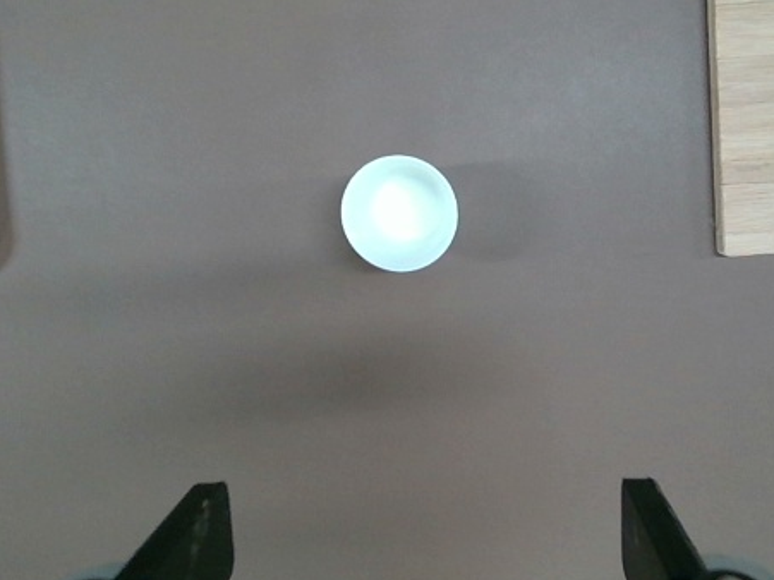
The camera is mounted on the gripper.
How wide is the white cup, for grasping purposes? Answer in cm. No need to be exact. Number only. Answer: 8
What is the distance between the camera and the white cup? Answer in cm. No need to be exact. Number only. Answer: 46
